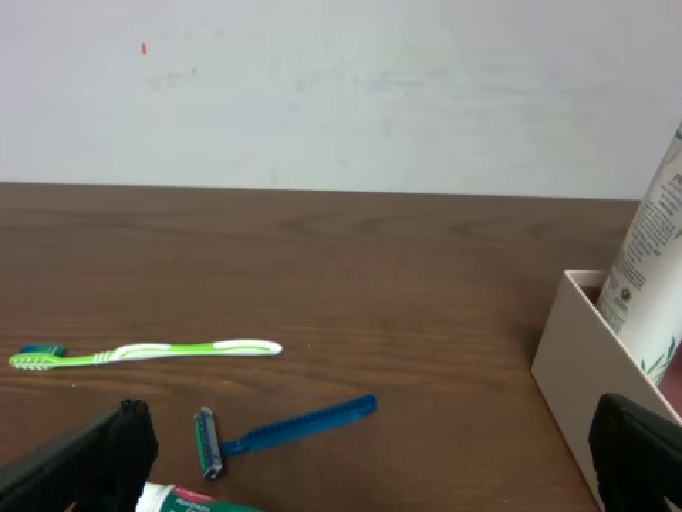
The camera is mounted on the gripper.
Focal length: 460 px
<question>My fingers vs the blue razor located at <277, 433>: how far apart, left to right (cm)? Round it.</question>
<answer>5 centimetres to the left.</answer>
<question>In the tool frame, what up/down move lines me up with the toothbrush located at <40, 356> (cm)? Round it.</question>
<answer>14 centimetres down.</answer>
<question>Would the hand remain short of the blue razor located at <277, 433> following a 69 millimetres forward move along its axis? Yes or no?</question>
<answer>Yes.</answer>
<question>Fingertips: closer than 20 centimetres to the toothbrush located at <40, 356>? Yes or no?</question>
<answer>No.</answer>
